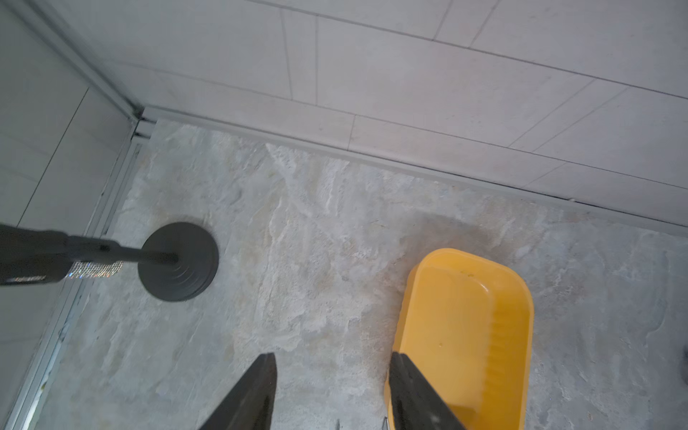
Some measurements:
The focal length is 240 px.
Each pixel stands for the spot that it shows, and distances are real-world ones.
Between pixel 574,31 and pixel 128,89, the distance is 57.5 cm.
The distance from the camera to pixel 128,89 is 39.1 cm.
The real-world distance between pixel 404,379 and pixel 61,182 is approximately 48.6 cm.
Looking through the camera, pixel 61,182 is about 33.2 cm away.
For pixel 404,379 versus pixel 83,42, closer to the camera is pixel 404,379.
Seen from the camera, pixel 595,169 lies further off than pixel 574,31 by about 15.2 cm.
The depth at pixel 76,408 is 31.4 cm.
